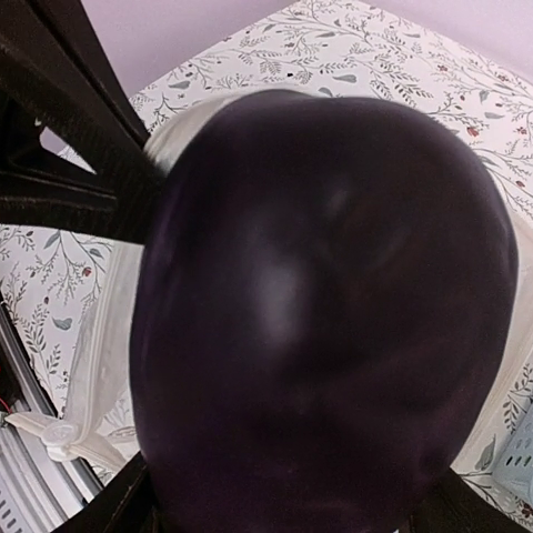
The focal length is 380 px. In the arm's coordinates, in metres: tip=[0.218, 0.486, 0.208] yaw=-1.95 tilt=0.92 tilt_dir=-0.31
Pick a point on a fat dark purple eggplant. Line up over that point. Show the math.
Fat dark purple eggplant: at (327, 285)
Spot straight below the gripper: (283, 458)
Offset right in the picture: about 0.012 m
Offset up in the picture: about 0.025 m
Picture right, in the arm's axes = (cos(yaw), sin(yaw)) = (cos(-1.95), sin(-1.95)) = (-0.370, -0.929)
Picture up, in the arm's axes = (-sin(yaw), cos(yaw)) = (0.929, -0.370)
Move = offset right * picture right + offset up * picture up = 0.012 * (-0.370, -0.929) + 0.025 * (0.929, -0.370) = (0.019, -0.020) m
New position = tip + move = (0.218, 0.486) + (0.019, -0.020) = (0.237, 0.466) m
Length of the move = sqrt(0.019^2 + (-0.020)^2) = 0.028 m
Lined up already (within 0.02 m)? 0.028 >= 0.02, so no
